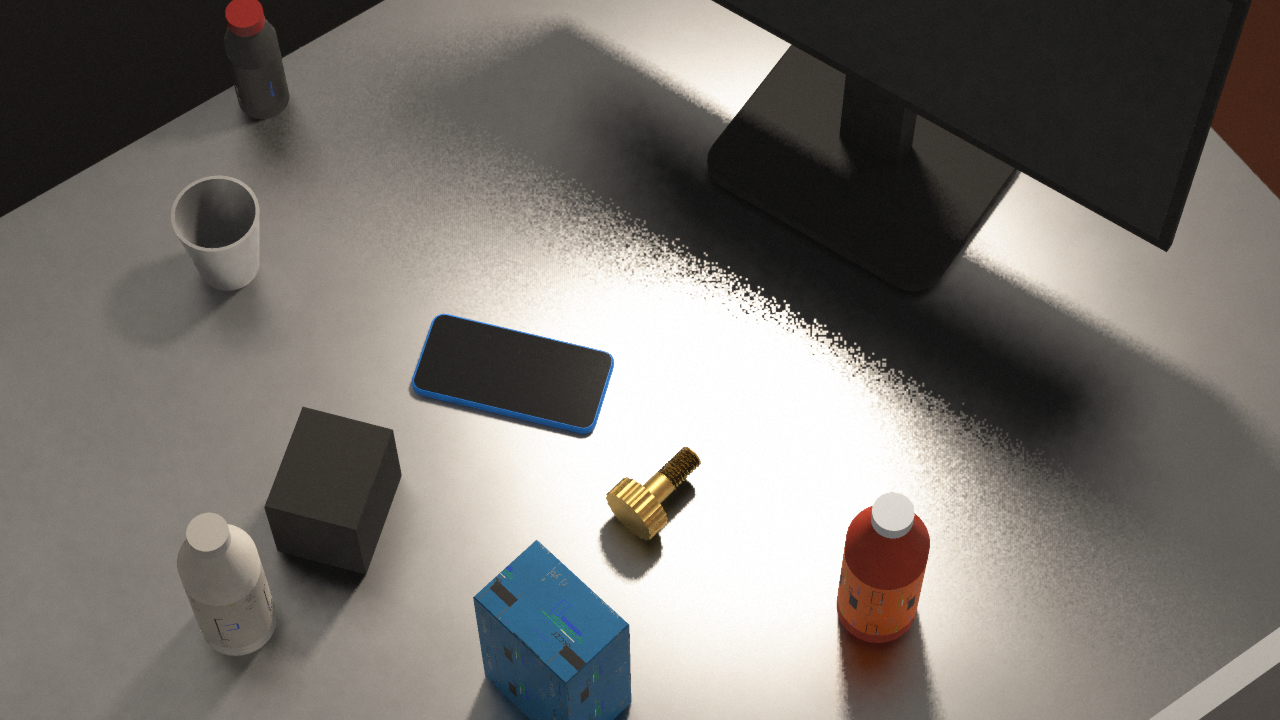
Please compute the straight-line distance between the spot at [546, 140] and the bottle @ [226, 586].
51 cm

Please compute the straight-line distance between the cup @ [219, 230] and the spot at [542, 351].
28 cm

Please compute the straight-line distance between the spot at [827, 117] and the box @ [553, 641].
58 cm

